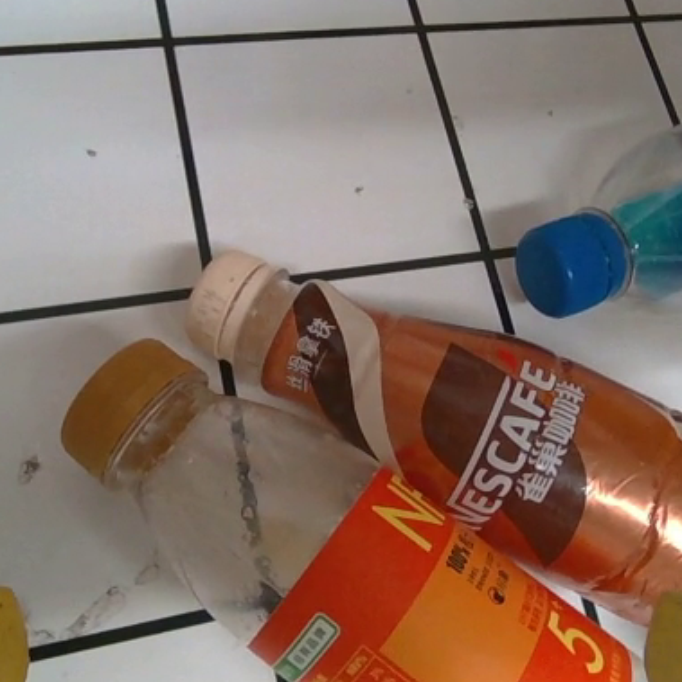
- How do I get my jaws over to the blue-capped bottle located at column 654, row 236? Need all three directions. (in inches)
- 4.0 inches to the right / 0.4 inches up / 5.9 inches forward
